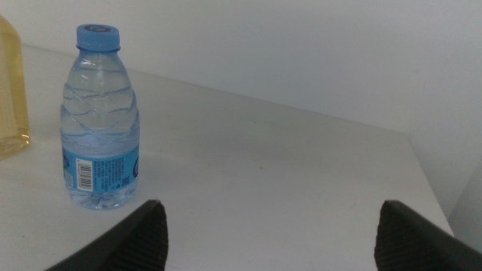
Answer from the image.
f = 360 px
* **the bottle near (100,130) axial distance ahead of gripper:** 18.7 cm
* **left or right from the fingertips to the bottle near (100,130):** left
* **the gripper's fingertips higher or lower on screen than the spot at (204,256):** higher
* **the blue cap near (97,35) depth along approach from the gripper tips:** 19.0 cm
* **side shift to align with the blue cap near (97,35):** 13.1 cm left
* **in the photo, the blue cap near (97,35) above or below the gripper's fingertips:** above
